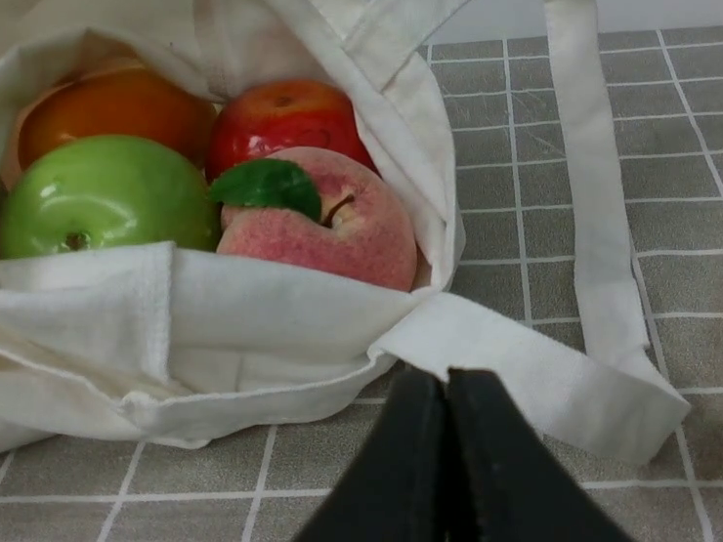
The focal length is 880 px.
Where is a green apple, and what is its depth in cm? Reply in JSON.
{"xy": [112, 191], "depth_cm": 29.3}
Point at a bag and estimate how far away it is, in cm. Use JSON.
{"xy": [156, 343], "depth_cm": 27.3}
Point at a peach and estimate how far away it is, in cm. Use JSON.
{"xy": [356, 245], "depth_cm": 30.4}
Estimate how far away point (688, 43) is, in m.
0.502
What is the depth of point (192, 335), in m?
0.279
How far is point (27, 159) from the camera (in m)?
0.319
